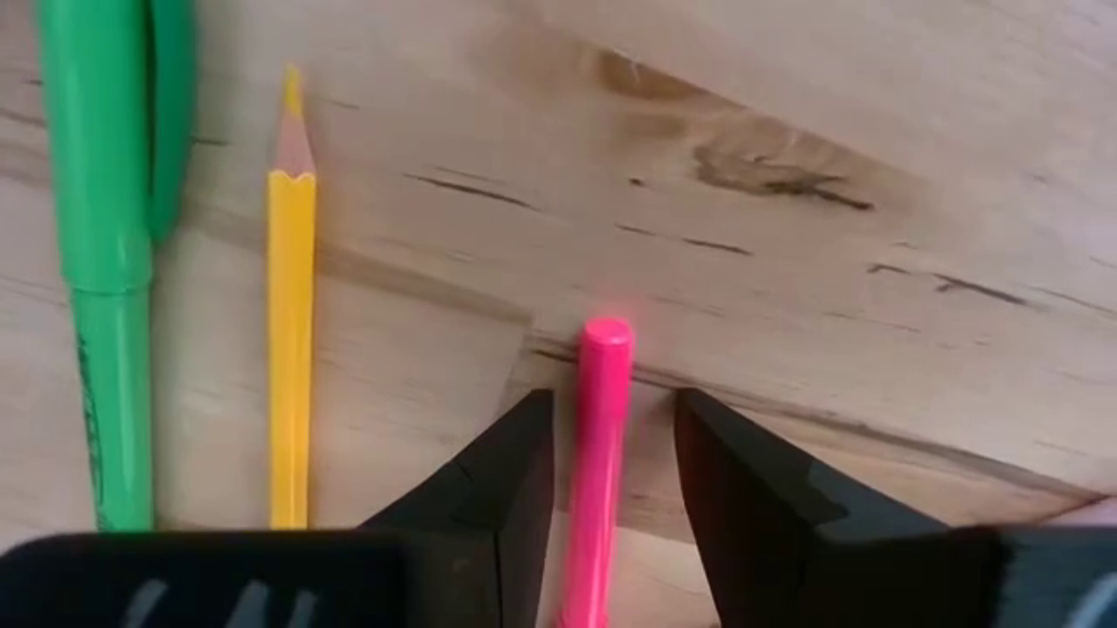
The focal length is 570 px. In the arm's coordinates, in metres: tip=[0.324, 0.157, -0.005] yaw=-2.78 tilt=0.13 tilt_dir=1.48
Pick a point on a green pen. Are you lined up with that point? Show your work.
Green pen: pixel (117, 42)
Where the gripper would land: (623, 413)
Gap right in the picture ≈ -0.070 m
Gap up in the picture ≈ 0.065 m
Picture right, in the arm's axes = (cos(yaw), sin(yaw)) = (cos(-2.78), sin(-2.78)) = (-0.935, -0.354)
Picture up, in the arm's axes = (-sin(yaw), cos(yaw)) = (0.354, -0.935)
Move = gap right · picture right + gap up · picture up = -0.070 · (-0.935, -0.354) + 0.065 · (0.354, -0.935) = (0.088, -0.036) m
New position = tip + move = (0.324, 0.157) + (0.088, -0.036) = (0.412, 0.121) m
Length of the move = √(0.088² + (-0.036)²) = 0.095 m
Lined up (within 0.02 m)? 0.095 ≥ 0.02, so no
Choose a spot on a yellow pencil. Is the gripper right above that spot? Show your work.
Yellow pencil: pixel (292, 177)
Where the gripper would land: (623, 413)
Gap right in the picture ≈ -0.053 m
Gap up in the picture ≈ 0.046 m
Picture right, in the arm's axes = (cos(yaw), sin(yaw)) = (cos(-2.78), sin(-2.78)) = (-0.935, -0.354)
Picture up, in the arm's axes = (-sin(yaw), cos(yaw)) = (0.354, -0.935)
Move = gap right · picture right + gap up · picture up = -0.053 · (-0.935, -0.354) + 0.046 · (0.354, -0.935) = (0.066, -0.024) m
New position = tip + move = (0.324, 0.157) + (0.066, -0.024) = (0.390, 0.133) m
Length of the move = √(0.066² + (-0.024)²) = 0.070 m
Lined up (within 0.02 m)? 0.070 ≥ 0.02, so no
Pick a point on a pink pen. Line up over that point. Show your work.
Pink pen: pixel (606, 337)
Where the gripper would land: (623, 413)
Gap right in the picture ≈ -0.003 m
Gap up in the picture ≈ 0.016 m
Picture right, in the arm's axes = (cos(yaw), sin(yaw)) = (cos(-2.78), sin(-2.78)) = (-0.935, -0.354)
Picture up, in the arm's axes = (-sin(yaw), cos(yaw)) = (0.354, -0.935)
Move = gap right · picture right + gap up · picture up = -0.003 · (-0.935, -0.354) + 0.016 · (0.354, -0.935) = (0.008, -0.014) m
New position = tip + move = (0.324, 0.157) + (0.008, -0.014) = (0.332, 0.143) m
Length of the move = √(0.008² + (-0.014)²) = 0.016 m
Lined up before the move (within 0.02 m)? 0.016 < 0.02, so yes
